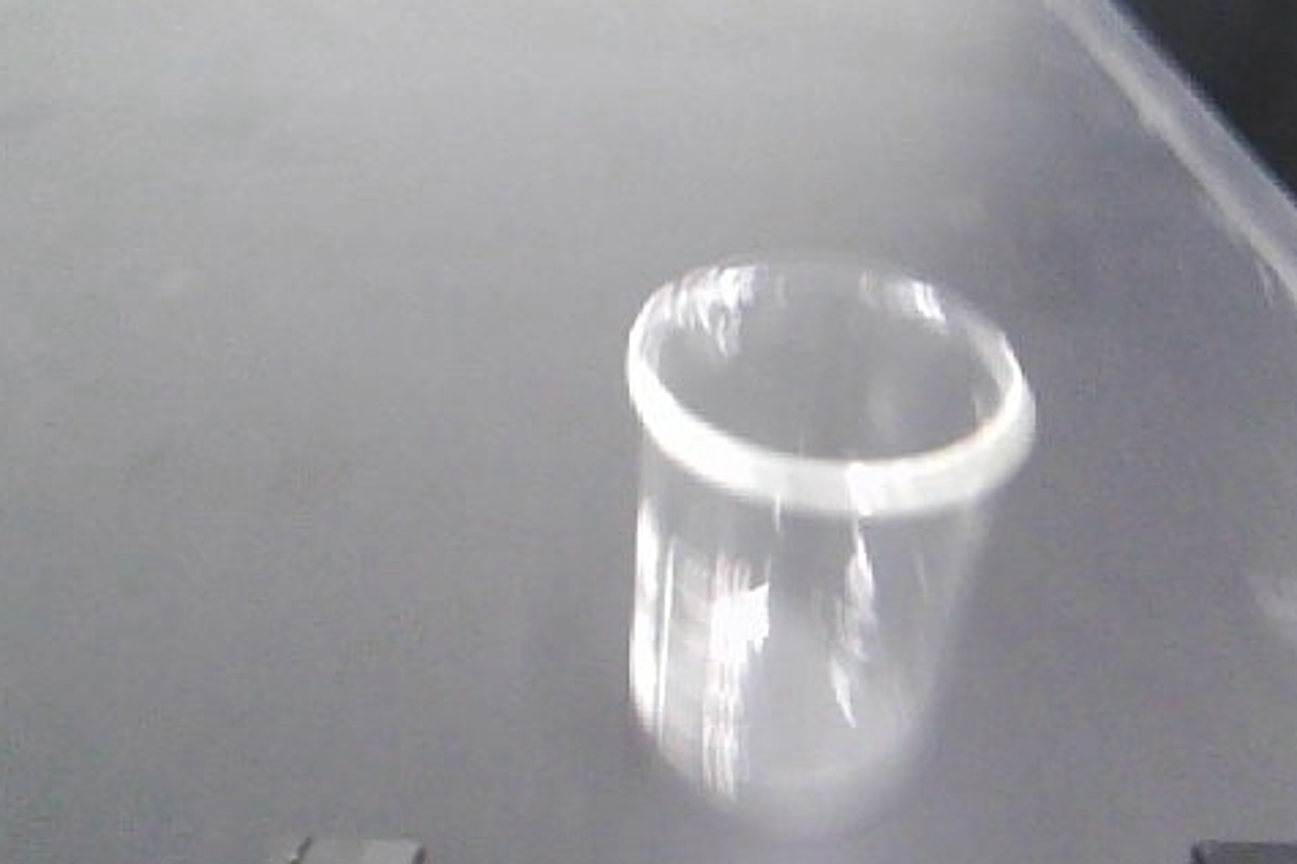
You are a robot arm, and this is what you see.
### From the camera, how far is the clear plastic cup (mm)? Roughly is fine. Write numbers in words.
Two hundred thirty-seven millimetres

